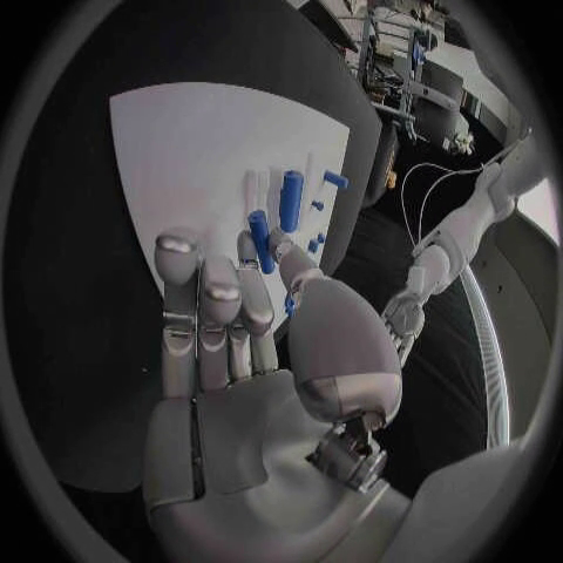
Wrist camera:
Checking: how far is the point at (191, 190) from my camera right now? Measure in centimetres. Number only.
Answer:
10.7
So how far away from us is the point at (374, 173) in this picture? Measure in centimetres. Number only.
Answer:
114.2
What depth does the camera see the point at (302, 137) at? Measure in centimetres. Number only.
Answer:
17.1
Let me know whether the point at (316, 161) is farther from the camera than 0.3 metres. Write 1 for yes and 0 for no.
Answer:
0
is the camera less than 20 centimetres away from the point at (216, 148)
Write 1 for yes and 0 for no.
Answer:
1
